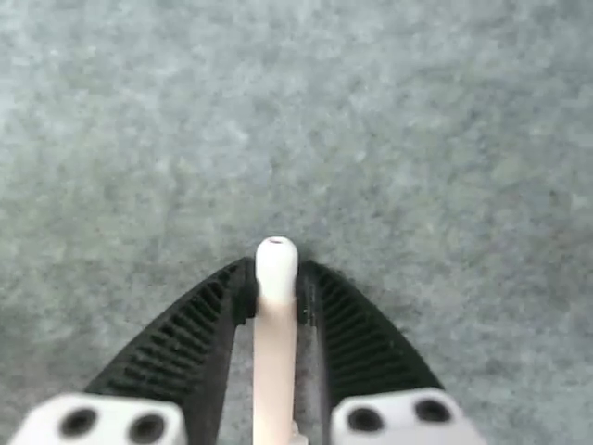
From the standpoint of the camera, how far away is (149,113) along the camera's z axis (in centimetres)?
12.8

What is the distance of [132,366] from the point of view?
9.0 cm

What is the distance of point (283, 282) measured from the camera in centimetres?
12.7

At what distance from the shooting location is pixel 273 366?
0.451 ft

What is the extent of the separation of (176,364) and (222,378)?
1.5 cm

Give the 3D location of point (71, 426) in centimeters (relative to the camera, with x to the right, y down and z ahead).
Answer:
(-3.9, 3.7, 7.5)

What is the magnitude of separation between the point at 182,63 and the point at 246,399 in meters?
0.12

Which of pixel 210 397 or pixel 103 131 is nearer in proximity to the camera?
pixel 210 397

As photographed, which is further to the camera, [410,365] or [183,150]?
[183,150]

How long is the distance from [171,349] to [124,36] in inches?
3.51

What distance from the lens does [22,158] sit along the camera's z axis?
0.14 metres

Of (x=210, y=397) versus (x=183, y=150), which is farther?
(x=183, y=150)

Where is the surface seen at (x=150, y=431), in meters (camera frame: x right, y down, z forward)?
(-0.025, 0.038, 0.075)

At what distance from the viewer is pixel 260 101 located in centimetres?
12.5

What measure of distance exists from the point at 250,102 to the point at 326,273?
0.06 metres

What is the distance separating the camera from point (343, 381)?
88mm

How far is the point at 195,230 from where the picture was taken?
0.14m

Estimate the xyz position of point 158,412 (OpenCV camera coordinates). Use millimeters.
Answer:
(-24, 35, 75)

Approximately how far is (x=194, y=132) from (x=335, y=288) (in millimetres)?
63

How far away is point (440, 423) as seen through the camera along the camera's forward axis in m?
0.08

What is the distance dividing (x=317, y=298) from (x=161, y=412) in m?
0.05
